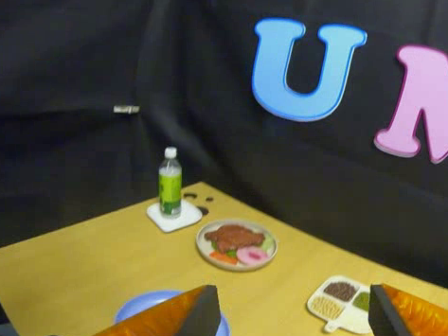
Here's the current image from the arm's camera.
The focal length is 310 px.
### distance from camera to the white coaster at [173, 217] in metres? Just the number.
0.860

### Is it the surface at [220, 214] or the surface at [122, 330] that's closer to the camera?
surface at [122, 330]

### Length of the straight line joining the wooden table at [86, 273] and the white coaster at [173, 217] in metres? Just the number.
0.322

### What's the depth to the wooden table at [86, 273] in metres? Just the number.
0.608

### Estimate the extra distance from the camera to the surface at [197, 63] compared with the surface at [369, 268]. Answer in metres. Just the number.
0.288

